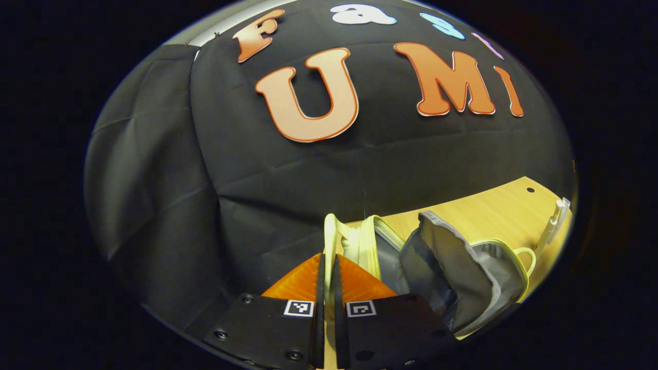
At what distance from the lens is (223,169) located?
0.59 meters

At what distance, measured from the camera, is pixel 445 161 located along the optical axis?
1.677 ft

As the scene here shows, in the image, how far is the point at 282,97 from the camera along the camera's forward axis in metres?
0.45

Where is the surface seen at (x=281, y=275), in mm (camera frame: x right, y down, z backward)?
(-226, 479, -672)

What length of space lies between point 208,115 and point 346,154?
0.59 metres

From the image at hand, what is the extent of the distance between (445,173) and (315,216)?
0.58 m

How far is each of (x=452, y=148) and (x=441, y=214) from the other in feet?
0.98

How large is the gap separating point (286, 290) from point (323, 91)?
0.55 meters

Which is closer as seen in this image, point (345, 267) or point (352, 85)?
point (345, 267)

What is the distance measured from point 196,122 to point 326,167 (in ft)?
2.06

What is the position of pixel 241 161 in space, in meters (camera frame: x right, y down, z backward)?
(-0.336, -0.120, -0.571)

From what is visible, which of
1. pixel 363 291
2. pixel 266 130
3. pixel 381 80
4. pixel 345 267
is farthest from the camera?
pixel 266 130

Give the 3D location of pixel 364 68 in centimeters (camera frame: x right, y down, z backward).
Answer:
(11.3, -42.1, -37.2)

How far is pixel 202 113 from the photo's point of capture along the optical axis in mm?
477

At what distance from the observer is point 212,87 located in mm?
423

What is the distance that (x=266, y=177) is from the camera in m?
0.60

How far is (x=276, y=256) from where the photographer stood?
2.247ft

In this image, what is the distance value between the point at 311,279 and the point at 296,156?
511mm

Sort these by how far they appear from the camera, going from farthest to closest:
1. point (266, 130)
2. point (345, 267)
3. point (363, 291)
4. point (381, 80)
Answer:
1. point (266, 130)
2. point (381, 80)
3. point (345, 267)
4. point (363, 291)

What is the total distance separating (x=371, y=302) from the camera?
63 mm

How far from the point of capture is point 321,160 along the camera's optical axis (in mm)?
558

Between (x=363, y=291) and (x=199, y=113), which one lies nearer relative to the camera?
(x=363, y=291)

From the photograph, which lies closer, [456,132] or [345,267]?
[345,267]
